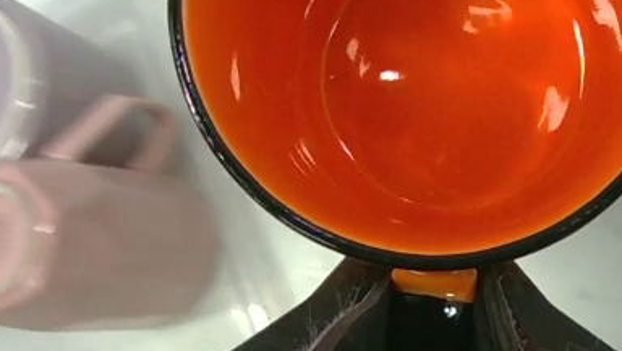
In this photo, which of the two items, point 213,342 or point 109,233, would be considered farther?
point 213,342

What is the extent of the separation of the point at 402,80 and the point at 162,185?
0.235 m

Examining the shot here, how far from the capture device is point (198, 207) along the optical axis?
0.392m

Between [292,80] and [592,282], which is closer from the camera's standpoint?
[292,80]

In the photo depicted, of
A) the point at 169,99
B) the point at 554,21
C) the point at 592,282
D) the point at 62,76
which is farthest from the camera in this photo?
the point at 169,99

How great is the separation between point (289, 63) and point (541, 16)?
0.187 feet

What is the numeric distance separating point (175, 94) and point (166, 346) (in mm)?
140

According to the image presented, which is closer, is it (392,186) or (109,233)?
(392,186)

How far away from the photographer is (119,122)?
36.6 cm

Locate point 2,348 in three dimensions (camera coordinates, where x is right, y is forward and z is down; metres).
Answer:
(-0.173, 0.439, 0.099)

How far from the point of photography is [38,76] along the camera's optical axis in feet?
1.156

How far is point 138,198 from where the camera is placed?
350mm

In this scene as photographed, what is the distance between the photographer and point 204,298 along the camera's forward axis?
15.52 inches

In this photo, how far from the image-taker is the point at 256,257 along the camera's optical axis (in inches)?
15.19

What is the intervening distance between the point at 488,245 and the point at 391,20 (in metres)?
0.070

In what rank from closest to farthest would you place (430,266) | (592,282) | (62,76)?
(430,266)
(592,282)
(62,76)

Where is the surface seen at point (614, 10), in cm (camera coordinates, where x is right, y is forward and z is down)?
(5.9, 12.9, -3.2)

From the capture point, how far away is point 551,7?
0.150 meters

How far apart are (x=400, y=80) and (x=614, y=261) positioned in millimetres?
204

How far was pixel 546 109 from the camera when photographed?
153mm

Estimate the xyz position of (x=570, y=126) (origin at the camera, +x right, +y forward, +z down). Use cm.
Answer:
(5.7, 14.8, -1.1)

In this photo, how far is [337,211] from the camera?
0.426 ft
